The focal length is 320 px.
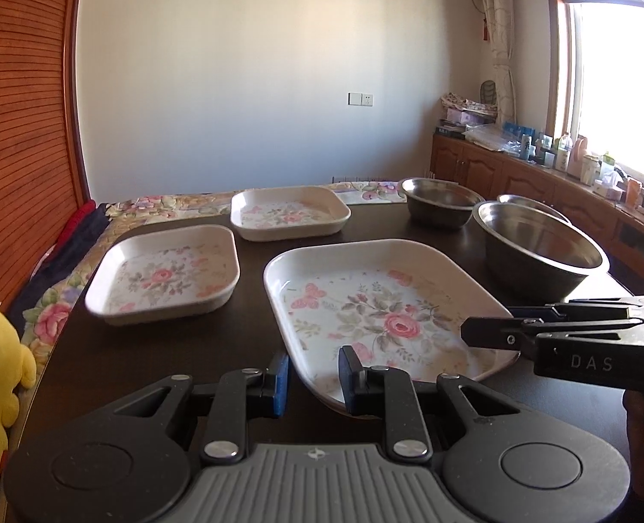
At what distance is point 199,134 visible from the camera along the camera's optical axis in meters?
1.772

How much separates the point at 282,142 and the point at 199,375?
1.930 metres

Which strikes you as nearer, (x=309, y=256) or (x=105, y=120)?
(x=309, y=256)

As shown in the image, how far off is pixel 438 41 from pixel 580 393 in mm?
2369

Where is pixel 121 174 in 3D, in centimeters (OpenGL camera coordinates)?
(-129.8, 59.0, -174.6)

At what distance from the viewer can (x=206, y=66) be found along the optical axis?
1581mm

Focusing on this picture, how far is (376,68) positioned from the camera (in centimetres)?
180.0

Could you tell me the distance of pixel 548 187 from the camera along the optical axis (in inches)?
47.13

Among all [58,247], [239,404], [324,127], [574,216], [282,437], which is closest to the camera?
[239,404]

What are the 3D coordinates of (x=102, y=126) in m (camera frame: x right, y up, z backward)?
(-1.385, 0.891, -1.561)

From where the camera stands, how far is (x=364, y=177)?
2.147 m

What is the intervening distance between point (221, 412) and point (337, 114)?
208.6cm

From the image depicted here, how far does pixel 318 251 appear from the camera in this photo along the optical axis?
0.679ft

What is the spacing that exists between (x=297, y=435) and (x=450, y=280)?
0.143 meters

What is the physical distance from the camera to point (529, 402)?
0.546 feet

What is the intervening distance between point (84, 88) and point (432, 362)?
2.312m

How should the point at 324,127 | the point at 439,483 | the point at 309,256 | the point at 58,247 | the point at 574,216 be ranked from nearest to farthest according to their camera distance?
the point at 439,483
the point at 309,256
the point at 58,247
the point at 574,216
the point at 324,127

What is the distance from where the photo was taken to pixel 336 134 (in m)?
1.968

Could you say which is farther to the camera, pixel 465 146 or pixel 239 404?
pixel 465 146

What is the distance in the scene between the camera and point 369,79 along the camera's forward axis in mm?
1827

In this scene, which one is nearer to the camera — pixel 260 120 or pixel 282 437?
pixel 282 437

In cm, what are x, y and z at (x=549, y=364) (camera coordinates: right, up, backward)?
(10.6, -4.6, -11.6)

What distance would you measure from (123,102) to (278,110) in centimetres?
100.3
